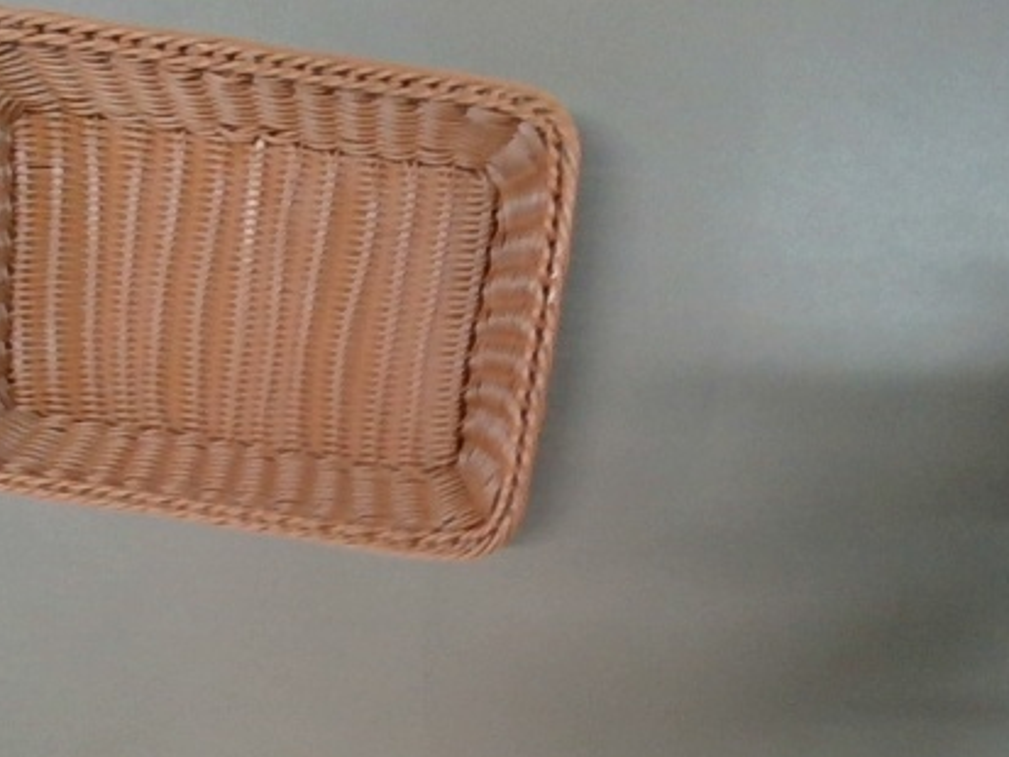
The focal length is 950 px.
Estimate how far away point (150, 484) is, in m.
0.541
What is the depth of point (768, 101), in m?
0.519
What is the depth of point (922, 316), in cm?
54.3
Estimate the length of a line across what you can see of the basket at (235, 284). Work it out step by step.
Real size ≈ 24.7 cm
Edge pixels: (182, 516), (253, 45)
Size in pixels = √((253 - 182)² + (516 - 45)²) = 476 px
